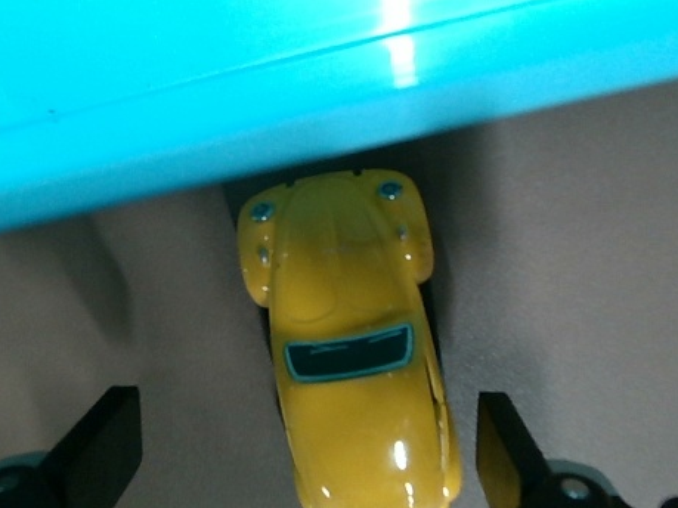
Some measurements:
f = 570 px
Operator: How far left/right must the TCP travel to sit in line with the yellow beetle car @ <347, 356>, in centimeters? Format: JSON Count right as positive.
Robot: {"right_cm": 1.1}
